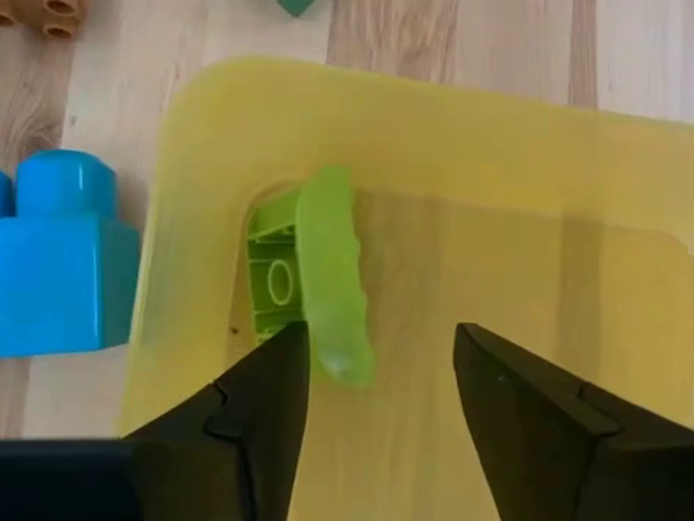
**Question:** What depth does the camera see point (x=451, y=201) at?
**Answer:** 17.7 cm or so.

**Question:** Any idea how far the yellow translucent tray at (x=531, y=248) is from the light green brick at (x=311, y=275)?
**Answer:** 10.3 cm

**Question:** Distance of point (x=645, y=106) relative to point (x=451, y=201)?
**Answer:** About 9.2 cm apart.

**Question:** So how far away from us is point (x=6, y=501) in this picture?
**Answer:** Around 3.5 cm.

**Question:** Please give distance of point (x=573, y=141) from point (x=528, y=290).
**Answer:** Close to 6.2 cm.

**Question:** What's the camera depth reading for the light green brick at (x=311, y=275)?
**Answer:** Estimated at 11.2 cm.

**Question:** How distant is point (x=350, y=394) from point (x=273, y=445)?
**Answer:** The distance is about 9.9 cm.

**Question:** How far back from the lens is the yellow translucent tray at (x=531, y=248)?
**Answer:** Roughly 17.8 cm.

